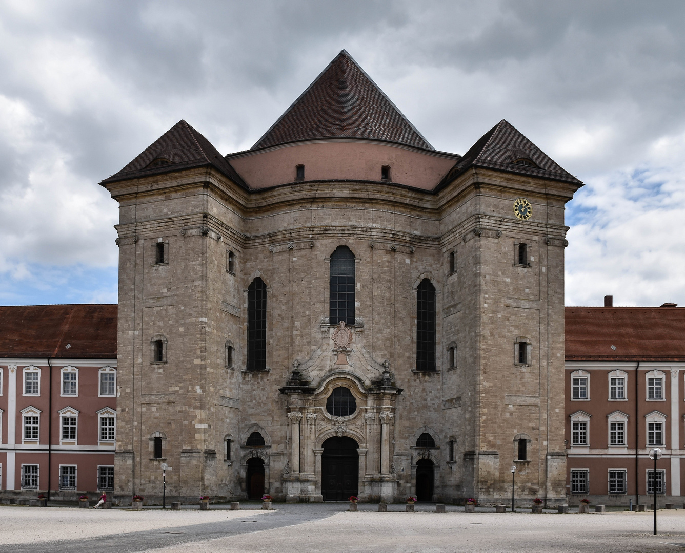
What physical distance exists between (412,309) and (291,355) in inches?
249

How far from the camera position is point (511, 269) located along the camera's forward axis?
41062 mm

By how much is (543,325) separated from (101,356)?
22.7 metres

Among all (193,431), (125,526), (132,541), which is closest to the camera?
(132,541)

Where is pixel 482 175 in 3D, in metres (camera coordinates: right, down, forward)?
(6.46, -4.64, 41.06)

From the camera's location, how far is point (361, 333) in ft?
140

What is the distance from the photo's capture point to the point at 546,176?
41.9 meters

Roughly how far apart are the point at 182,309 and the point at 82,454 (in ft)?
36.9

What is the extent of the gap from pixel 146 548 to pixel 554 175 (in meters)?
28.3

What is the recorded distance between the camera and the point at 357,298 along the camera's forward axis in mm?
43062

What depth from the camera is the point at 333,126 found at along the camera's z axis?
46.2 meters

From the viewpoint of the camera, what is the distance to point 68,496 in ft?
149

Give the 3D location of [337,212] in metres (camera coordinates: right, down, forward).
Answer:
(-0.24, -3.16, 43.72)

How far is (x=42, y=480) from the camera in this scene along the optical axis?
4597cm

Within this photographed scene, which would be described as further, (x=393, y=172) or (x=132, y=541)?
(x=393, y=172)

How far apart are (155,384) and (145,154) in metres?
11.9

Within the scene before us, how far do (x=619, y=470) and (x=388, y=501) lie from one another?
13477 millimetres

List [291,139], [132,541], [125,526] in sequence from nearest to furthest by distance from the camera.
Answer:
1. [132,541]
2. [125,526]
3. [291,139]

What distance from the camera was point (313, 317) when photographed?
1689 inches

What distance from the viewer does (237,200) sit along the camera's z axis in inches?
1742

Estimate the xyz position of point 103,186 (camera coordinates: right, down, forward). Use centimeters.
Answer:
(-1169, -442, 4356)

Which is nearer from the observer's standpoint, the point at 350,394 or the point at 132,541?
the point at 132,541
